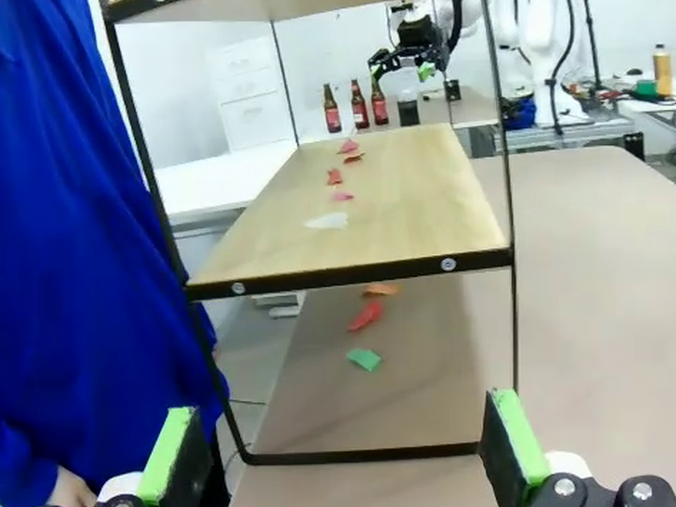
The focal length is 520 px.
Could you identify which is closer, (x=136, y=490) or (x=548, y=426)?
(x=136, y=490)

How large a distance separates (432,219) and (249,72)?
1905mm

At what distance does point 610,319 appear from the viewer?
46.1cm

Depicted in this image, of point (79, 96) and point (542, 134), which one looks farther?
point (542, 134)

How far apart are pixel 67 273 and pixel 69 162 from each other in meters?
0.122

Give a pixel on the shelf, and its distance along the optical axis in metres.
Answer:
(375, 212), 0.375 metres

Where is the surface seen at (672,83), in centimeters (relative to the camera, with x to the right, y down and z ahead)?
(161.7, -81.1, 203.9)

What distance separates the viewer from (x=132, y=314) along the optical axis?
553 millimetres

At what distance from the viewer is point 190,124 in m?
2.655

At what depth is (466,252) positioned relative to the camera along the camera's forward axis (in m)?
0.288

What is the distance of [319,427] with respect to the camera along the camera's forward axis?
409mm

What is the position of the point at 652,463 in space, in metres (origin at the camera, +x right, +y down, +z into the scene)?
(0.223, 0.146, 0.298)

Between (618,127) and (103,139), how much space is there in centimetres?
205.8

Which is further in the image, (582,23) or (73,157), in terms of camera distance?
(582,23)

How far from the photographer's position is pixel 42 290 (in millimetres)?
446

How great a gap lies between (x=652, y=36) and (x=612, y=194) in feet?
11.707

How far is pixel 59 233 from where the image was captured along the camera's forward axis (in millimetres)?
467

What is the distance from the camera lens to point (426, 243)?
1.014 feet
